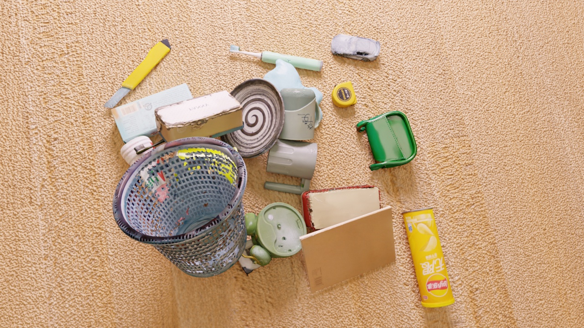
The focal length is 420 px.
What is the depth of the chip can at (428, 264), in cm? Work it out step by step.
Edges: (418, 209), (438, 307)
Real span across the line of sight: about 22.4 cm
Span in pixels = sqrt((438 - 418)^2 + (307 - 209)^2) = 100 px
Distance = focal length * real span / span in pixels = 420 * 22.4 / 100 = 94.1 cm
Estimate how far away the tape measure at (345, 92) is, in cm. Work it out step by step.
Edges: (339, 83), (346, 107)
Real span across the line of sight: about 5.9 cm
Span in pixels = sqrt((346 - 339)^2 + (107 - 83)^2) = 25 px
Distance = focal length * real span / span in pixels = 420 * 5.9 / 25 = 99.1 cm
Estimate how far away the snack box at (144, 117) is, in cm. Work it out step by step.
Edges: (115, 124), (192, 97)
Real span across the line of sight: about 17.9 cm
Span in pixels = sqrt((192 - 115)^2 + (124 - 97)^2) = 82 px
Distance = focal length * real span / span in pixels = 420 * 17.9 / 82 = 91.7 cm
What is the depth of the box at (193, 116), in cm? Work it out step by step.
Edges: (157, 129), (242, 107)
Real span across the line of sight: about 18.2 cm
Span in pixels = sqrt((242 - 157)^2 + (129 - 107)^2) = 88 px
Distance = focal length * real span / span in pixels = 420 * 18.2 / 88 = 86.9 cm
